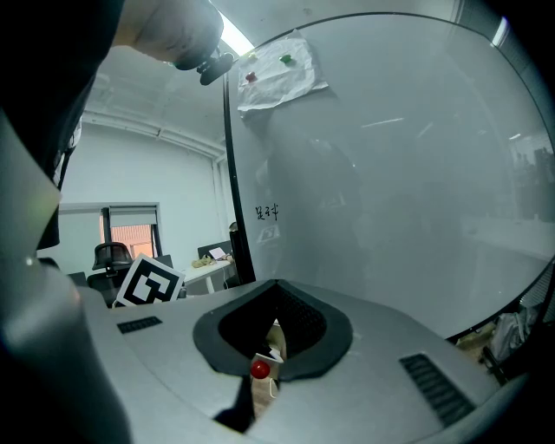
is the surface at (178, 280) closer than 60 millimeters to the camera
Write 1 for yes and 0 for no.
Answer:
0
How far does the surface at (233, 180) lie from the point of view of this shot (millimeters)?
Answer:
Depth: 271 millimeters.
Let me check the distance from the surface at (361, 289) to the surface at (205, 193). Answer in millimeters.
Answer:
About 2674 millimeters.
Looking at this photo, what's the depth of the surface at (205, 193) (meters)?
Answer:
Roughly 2.288 meters.
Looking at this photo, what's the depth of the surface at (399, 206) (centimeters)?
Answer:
The depth is 14.8 centimeters.
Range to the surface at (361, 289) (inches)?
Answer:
7.0 inches, roughly.
